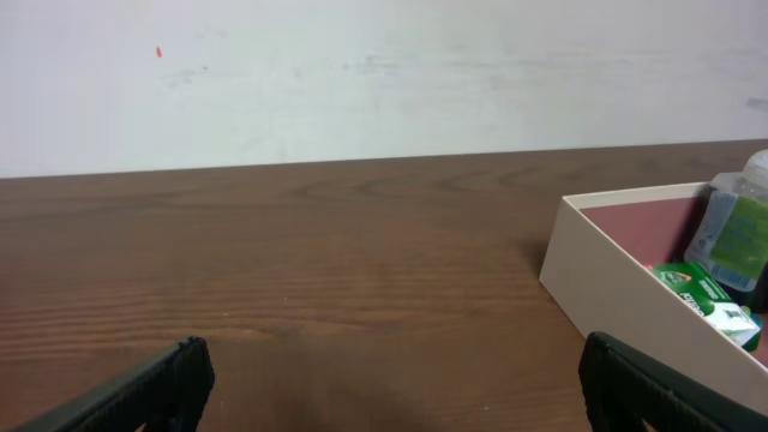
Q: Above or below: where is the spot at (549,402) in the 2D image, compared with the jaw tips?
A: The spot at (549,402) appears below the jaw tips in the 2D image.
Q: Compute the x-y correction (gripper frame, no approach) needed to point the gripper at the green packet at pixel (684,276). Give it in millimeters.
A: It's 251mm right and 116mm down.
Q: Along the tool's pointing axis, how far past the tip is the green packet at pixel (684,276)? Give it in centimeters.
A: Approx. 19.9cm.
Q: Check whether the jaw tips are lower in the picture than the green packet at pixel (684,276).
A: Yes.
